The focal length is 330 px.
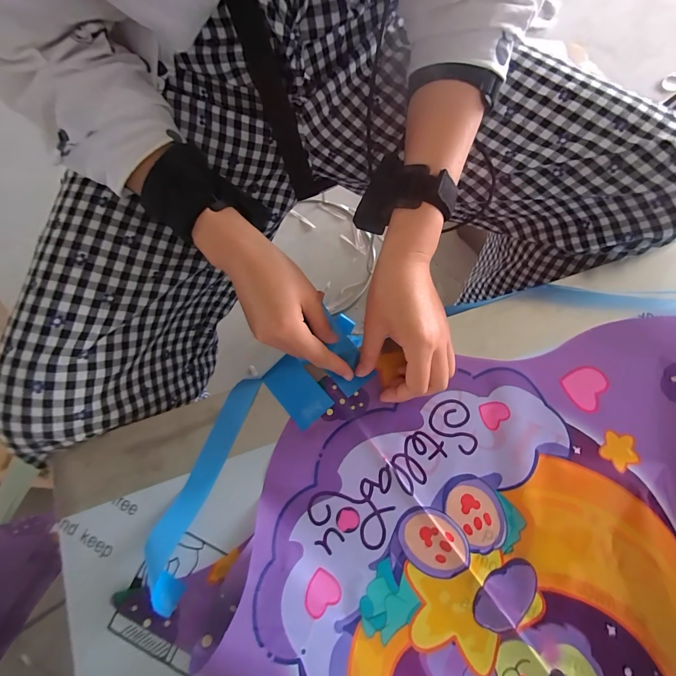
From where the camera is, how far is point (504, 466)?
315 mm

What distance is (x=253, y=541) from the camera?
0.284 metres

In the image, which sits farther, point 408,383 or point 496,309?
point 496,309

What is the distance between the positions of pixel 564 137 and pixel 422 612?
45.5cm

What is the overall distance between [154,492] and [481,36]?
0.458m

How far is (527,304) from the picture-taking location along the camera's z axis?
356mm

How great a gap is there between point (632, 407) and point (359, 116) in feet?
1.332

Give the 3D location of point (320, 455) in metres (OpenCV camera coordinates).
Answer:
(-0.017, 0.113, 0.317)

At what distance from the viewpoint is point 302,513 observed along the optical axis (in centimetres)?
30.4

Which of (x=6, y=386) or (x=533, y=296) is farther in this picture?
(x=533, y=296)

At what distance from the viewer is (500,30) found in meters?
0.240

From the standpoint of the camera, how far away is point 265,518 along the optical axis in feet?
0.970

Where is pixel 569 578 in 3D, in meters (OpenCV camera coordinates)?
(0.206, 0.214, 0.294)

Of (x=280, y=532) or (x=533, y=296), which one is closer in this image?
(x=280, y=532)

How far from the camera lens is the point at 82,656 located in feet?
0.917

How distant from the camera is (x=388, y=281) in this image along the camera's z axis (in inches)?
11.09

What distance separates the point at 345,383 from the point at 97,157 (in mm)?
282

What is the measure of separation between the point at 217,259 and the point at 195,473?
200 mm

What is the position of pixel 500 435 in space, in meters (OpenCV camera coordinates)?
(0.159, 0.095, 0.322)

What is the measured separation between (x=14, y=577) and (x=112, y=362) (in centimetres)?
36.2

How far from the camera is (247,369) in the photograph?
80.8 cm
